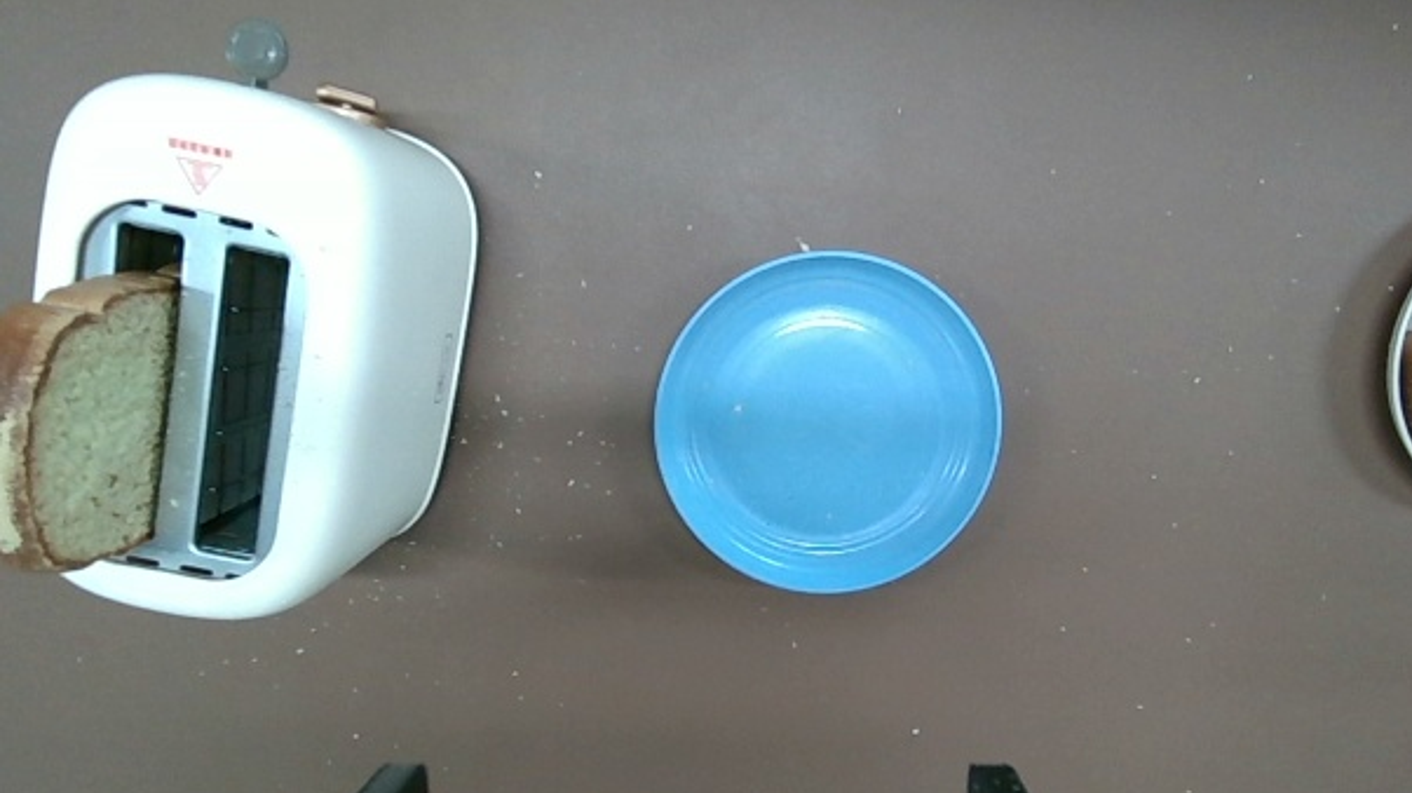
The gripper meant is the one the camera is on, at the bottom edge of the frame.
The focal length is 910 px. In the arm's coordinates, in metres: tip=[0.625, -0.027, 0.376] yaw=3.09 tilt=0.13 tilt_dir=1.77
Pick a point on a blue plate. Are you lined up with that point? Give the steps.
Blue plate: at (831, 392)
Going straight down, the gripper lands at: (720, 411)
Error right in the picture ≈ 0.065 m
Error up in the picture ≈ 0.009 m
Picture right, in the arm's axes = (cos(yaw), sin(yaw)) = (cos(3.09), sin(3.09)) = (-0.999, 0.052)
Picture up, in the arm's axes = (-sin(yaw), cos(yaw)) = (-0.052, -0.999)
Move = error right · picture right + error up · picture up = 0.065 · (-0.999, 0.052) + 0.009 · (-0.052, -0.999) = (-0.065, -0.006) m
Goal = tip + move = (0.625, -0.027) + (-0.065, -0.006) = (0.560, -0.033) m
Distance to move = √((-0.065)² + (-0.006)²) = 0.065 m
Lined up (within 0.02 m)? 0.065 ≥ 0.02, so no
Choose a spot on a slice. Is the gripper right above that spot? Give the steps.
Slice: at (85, 353)
Going straight down, the gripper lands at: (720, 411)
Error right in the picture ≈ -0.218 m
Error up in the picture ≈ 0.063 m
Picture right, in the arm's axes = (cos(yaw), sin(yaw)) = (cos(3.09), sin(3.09)) = (-0.999, 0.052)
Picture up, in the arm's axes = (-sin(yaw), cos(yaw)) = (-0.052, -0.999)
Move = error right · picture right + error up · picture up = -0.218 · (-0.999, 0.052) + 0.063 · (-0.052, -0.999) = (0.215, -0.074) m
Goal = tip + move = (0.625, -0.027) + (0.215, -0.074) = (0.840, -0.101) m
Distance to move = √(0.215² + (-0.074)²) = 0.227 m
Lined up (within 0.02 m)? 0.227 ≥ 0.02, so no
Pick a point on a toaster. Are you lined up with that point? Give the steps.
Toaster: at (320, 231)
Going straight down, the gripper lands at: (720, 411)
Error right in the picture ≈ -0.154 m
Error up in the picture ≈ 0.103 m
Picture right, in the arm's axes = (cos(yaw), sin(yaw)) = (cos(3.09), sin(3.09)) = (-0.999, 0.052)
Picture up, in the arm's axes = (-sin(yaw), cos(yaw)) = (-0.052, -0.999)
Move = error right · picture right + error up · picture up = -0.154 · (-0.999, 0.052) + 0.103 · (-0.052, -0.999) = (0.148, -0.111) m
Goal = tip + move = (0.625, -0.027) + (0.148, -0.111) = (0.773, -0.138) m
Distance to move = √(0.148² + (-0.111)²) = 0.185 m
Lined up (within 0.02 m)? 0.185 ≥ 0.02, so no
